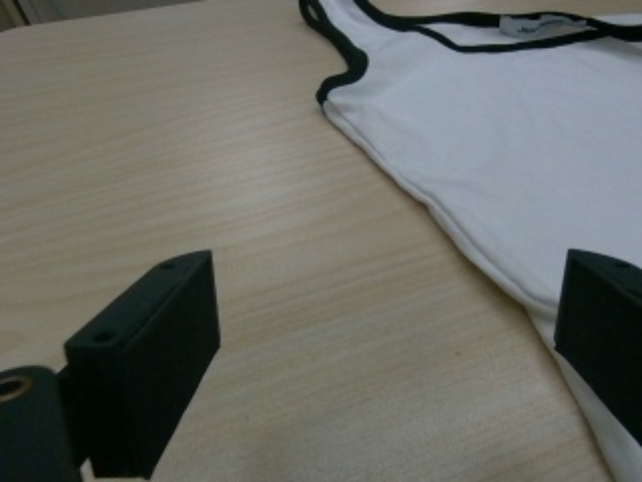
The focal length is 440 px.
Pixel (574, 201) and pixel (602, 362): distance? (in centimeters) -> approx. 11.1 cm
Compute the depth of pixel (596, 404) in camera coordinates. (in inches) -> approx. 4.5 in
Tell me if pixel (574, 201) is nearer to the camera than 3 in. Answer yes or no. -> no
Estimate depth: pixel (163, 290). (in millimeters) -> approx. 74 mm
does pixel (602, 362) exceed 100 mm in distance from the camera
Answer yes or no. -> no
